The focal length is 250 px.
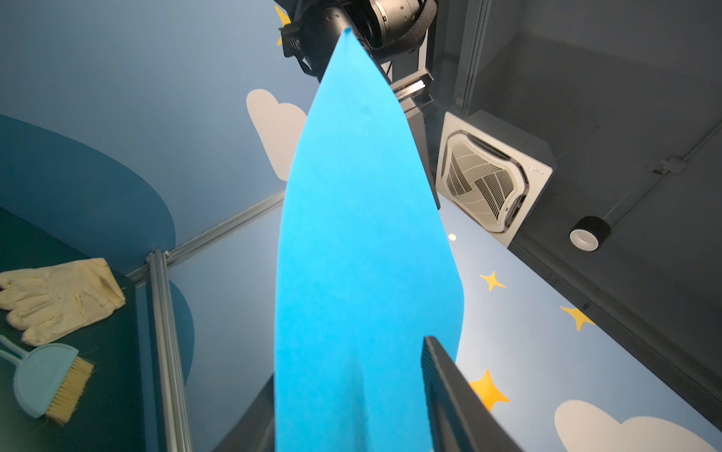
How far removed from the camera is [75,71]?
0.48 metres

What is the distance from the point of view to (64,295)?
0.53 m

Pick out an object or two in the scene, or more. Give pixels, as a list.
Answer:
- paper (363, 254)

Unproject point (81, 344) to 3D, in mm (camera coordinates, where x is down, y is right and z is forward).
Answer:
(249, -577, 523)

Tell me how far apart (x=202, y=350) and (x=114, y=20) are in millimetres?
698

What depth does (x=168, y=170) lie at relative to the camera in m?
0.68

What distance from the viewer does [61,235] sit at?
24.59 inches

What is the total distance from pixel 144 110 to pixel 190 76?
12.6cm

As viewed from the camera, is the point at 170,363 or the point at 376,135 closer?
the point at 376,135

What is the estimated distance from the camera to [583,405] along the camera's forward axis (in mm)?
538

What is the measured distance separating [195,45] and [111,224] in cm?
49.3

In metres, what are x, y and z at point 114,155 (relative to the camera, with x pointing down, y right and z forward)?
(-0.131, -0.581, 0.594)

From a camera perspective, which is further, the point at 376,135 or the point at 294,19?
the point at 294,19

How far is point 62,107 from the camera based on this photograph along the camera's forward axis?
49.9 cm

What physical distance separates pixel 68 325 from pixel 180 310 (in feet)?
0.76

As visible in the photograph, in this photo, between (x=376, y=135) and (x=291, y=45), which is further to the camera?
(x=291, y=45)

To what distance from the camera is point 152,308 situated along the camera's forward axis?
71.9 cm

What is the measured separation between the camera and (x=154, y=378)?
632 mm
